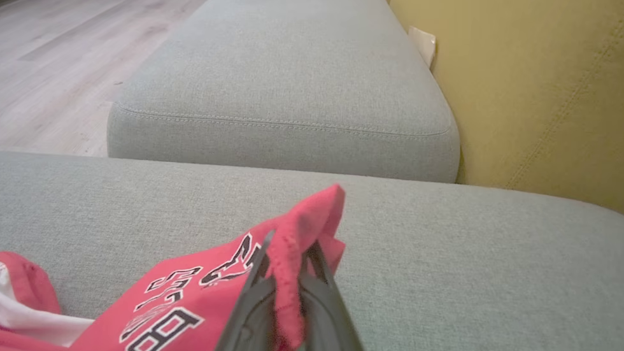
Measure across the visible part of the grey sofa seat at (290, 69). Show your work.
Actual size ~ 49.7 cm
Edge pixels: (148, 59), (434, 81)
Apparent size = sqrt((434 - 148)**2 + (81 - 59)**2) = 287 px
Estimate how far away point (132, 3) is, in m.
2.074
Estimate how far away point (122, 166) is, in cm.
31.3
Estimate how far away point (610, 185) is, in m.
0.378
